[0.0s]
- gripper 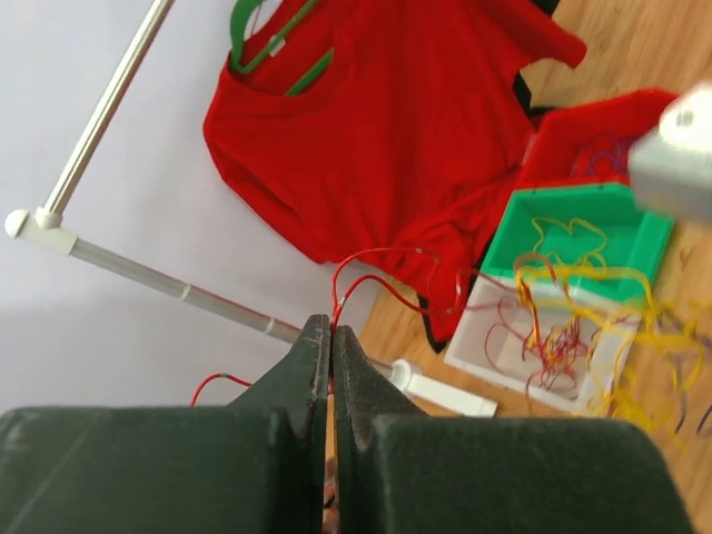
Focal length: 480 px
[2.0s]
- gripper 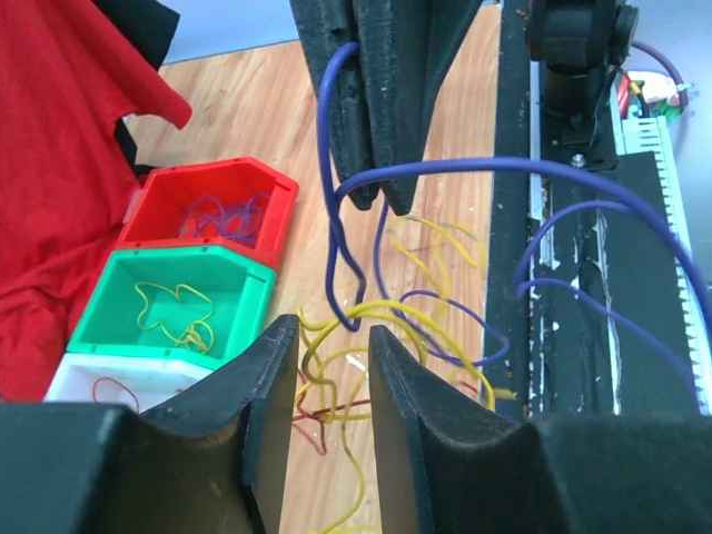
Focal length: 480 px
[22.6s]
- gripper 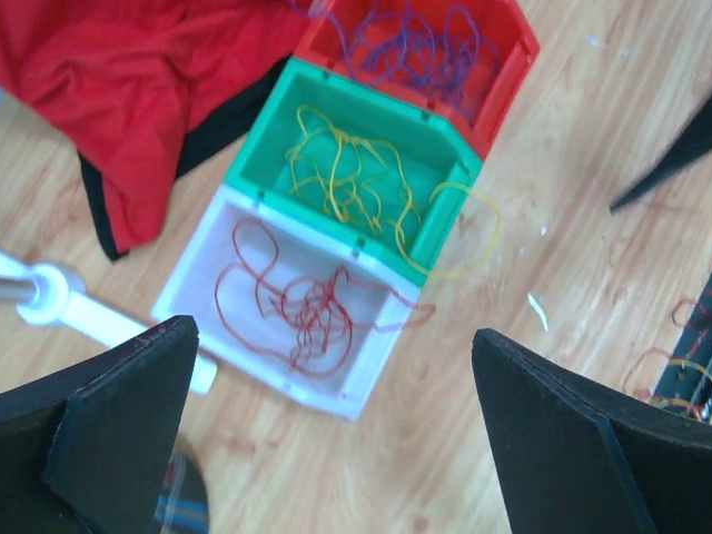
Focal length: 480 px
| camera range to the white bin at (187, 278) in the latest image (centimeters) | 37 |
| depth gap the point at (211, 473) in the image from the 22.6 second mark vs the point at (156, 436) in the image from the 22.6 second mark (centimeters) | 31 |
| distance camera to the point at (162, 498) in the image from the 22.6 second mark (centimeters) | 40 |
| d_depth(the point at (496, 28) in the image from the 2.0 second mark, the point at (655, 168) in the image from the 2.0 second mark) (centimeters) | 19 |
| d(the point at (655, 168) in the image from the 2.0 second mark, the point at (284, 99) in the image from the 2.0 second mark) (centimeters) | 49 |
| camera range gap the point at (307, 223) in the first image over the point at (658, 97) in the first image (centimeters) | 23 |
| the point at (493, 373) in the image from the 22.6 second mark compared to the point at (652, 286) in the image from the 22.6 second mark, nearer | point at (493, 373) in the image from the 22.6 second mark |
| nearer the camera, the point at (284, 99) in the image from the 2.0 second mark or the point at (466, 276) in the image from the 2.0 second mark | point at (466, 276) in the image from the 2.0 second mark |
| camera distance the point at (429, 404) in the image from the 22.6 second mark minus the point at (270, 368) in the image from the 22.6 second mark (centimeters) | 6 |
